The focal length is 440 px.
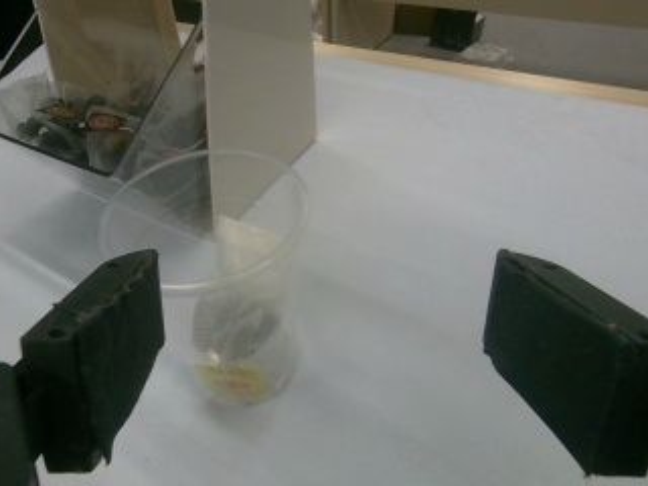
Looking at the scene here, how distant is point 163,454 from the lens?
6.97 inches

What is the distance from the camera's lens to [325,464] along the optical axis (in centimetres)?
17.6

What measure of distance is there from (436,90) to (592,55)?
190.7 centimetres

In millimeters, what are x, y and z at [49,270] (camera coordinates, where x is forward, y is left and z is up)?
(249, 165, -16)

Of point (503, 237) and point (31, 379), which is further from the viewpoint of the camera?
point (503, 237)

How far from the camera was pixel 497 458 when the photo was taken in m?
0.178

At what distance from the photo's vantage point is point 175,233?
0.576 feet

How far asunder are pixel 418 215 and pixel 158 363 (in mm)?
171

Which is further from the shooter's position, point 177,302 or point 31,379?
point 177,302

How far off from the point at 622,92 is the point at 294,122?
1.002ft

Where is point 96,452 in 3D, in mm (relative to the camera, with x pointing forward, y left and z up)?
(64, 35, -32)

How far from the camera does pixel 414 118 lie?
14.00 inches

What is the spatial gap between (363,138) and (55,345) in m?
0.303

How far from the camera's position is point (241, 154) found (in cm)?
16.3

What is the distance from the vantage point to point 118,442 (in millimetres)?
180

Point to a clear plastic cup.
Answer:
(211, 272)

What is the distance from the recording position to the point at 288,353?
19.3 centimetres

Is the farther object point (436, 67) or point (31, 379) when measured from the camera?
point (436, 67)
